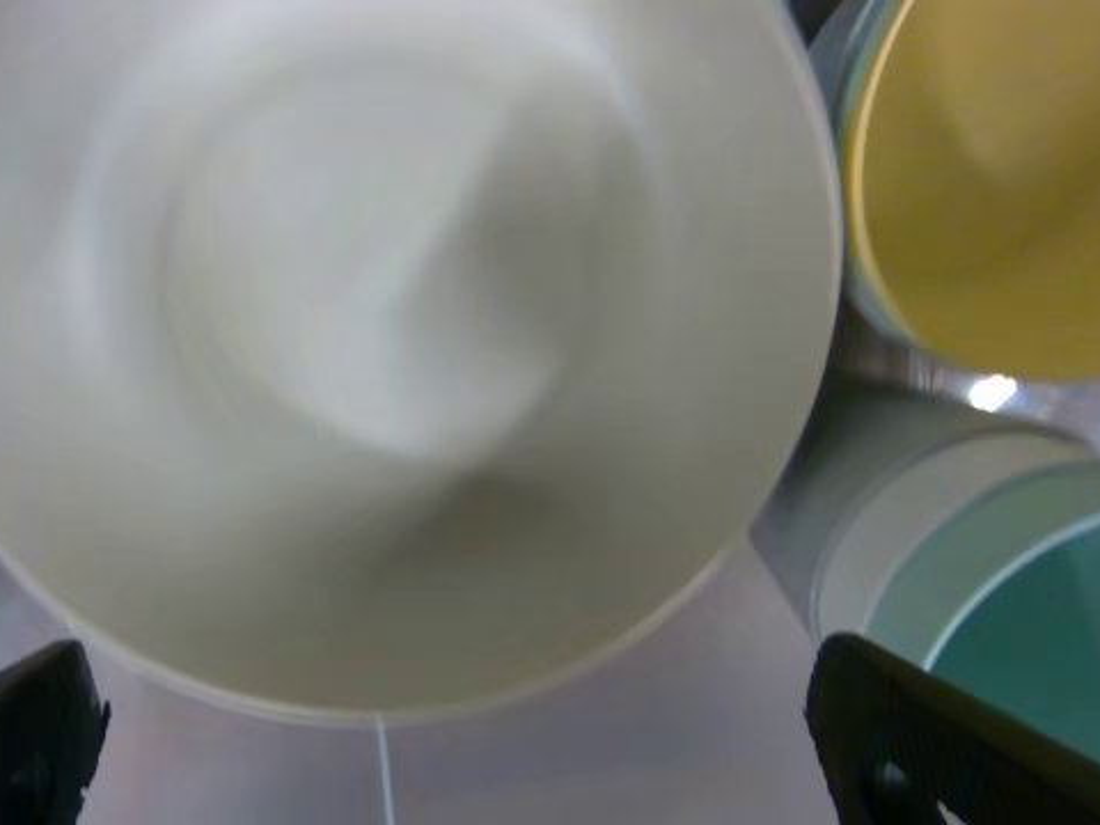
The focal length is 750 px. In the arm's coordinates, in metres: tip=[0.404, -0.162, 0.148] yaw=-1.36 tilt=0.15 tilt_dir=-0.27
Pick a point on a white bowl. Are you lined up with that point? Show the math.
White bowl: at (356, 271)
Going straight down, the gripper lands at: (431, 390)
Offset right in the image ≈ -0.019 m
Offset up in the image ≈ 0.035 m
Image right, in the arm's axes = (cos(yaw), sin(yaw)) = (cos(-1.36), sin(-1.36)) = (0.209, -0.978)
Image up, in the arm's axes = (-sin(yaw), cos(yaw)) = (0.978, 0.209)
Move = offset right × image right + offset up × image up = -0.019 × (0.209, -0.978) + 0.035 × (0.978, 0.209) = (0.030, 0.026) m
Target = tip + move = (0.404, -0.162) + (0.030, 0.026) = (0.434, -0.136) m
Length of the move = √(0.030² + 0.026²) = 0.040 m
Lined up (within 0.02 m)? 0.040 ≥ 0.02, so no
